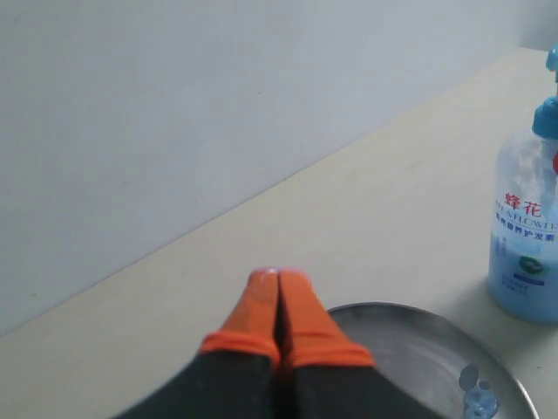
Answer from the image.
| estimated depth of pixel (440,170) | 66.1 centimetres |
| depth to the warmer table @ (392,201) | 62.8 centimetres |
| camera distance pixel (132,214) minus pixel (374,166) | -9.3 centimetres |
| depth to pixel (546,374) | 38.9 centimetres |
